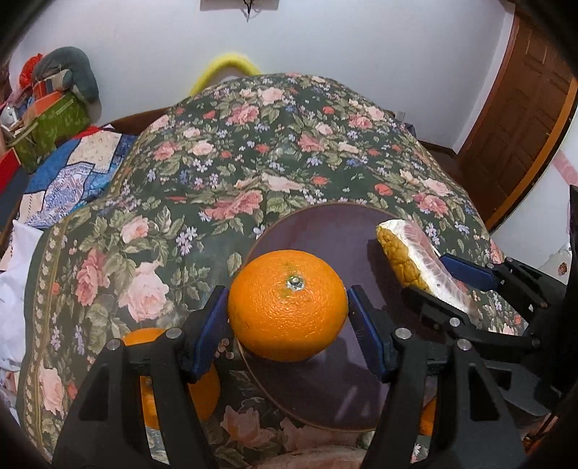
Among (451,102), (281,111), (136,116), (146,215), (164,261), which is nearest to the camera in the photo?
(164,261)

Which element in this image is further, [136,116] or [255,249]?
[136,116]

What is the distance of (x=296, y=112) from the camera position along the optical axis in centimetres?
38.7

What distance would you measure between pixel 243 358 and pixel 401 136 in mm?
528

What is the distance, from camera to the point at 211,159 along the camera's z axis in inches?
12.34

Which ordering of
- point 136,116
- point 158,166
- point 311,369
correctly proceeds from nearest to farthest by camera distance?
1. point 311,369
2. point 158,166
3. point 136,116

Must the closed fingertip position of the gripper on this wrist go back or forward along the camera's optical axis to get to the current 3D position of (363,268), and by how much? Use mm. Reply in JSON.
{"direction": "forward", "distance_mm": 52}

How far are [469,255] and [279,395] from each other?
267 mm

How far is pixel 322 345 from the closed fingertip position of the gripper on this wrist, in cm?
4.4

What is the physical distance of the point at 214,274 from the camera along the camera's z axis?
0.162 meters

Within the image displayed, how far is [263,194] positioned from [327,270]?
14.4 centimetres

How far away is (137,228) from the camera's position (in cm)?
17.2

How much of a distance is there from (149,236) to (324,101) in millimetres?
446

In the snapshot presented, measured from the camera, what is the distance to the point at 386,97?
1.268 meters

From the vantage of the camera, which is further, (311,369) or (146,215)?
(146,215)

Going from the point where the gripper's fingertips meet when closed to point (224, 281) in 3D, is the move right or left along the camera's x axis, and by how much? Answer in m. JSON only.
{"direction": "left", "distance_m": 0.049}

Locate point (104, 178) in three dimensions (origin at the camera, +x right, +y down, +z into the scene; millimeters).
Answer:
(-555, -162, 482)

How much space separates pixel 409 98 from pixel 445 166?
74.4 centimetres

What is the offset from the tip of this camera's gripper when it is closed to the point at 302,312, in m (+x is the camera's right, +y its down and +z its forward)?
(0.006, 0.000, -0.039)

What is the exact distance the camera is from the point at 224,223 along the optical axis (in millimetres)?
193

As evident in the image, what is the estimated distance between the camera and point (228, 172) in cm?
29.5

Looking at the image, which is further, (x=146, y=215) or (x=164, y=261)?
(x=146, y=215)

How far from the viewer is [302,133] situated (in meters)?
0.377

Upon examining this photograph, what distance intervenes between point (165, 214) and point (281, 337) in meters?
0.168

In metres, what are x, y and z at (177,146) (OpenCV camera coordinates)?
(-0.191, -0.148, 0.326)

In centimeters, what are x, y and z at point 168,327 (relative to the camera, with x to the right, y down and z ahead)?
(-8.6, 6.8, 13.0)

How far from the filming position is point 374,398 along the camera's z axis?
11.6cm
